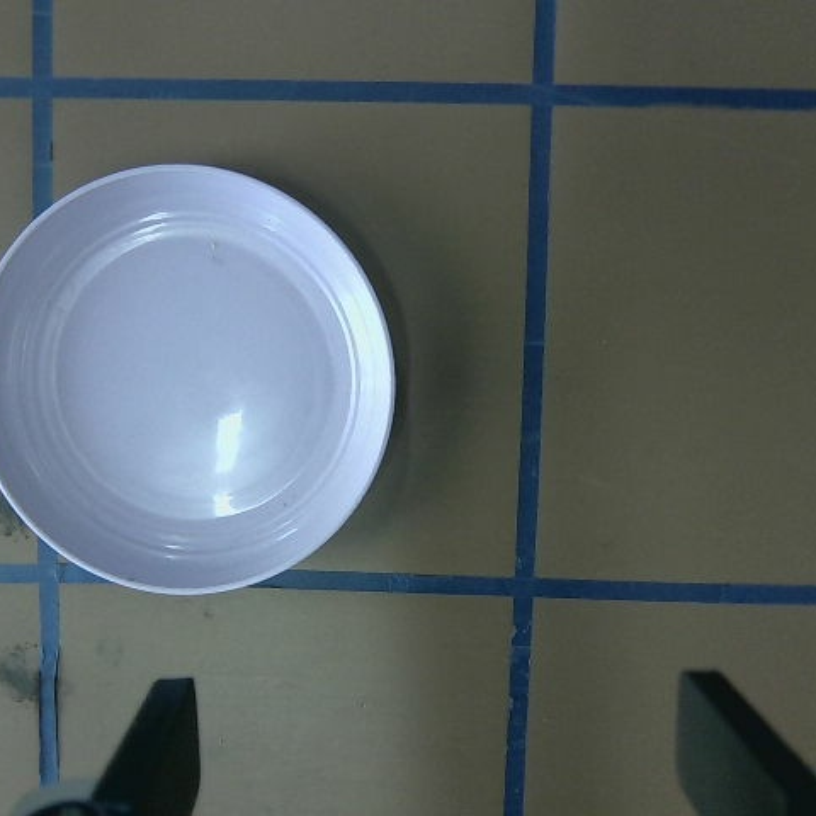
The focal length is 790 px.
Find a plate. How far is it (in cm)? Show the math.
Position in the image: (182, 379)
Endpoints: (181, 165), (181, 594)
Size in pixels = 594 - 165 = 429 px
Actual size ≈ 20.1 cm
Distance from the camera = focal length * actual size / size in pixels = 790 * 20.1 / 429 = 37.0 cm
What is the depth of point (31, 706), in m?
0.408
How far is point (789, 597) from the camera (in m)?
0.391
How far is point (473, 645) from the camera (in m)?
0.398
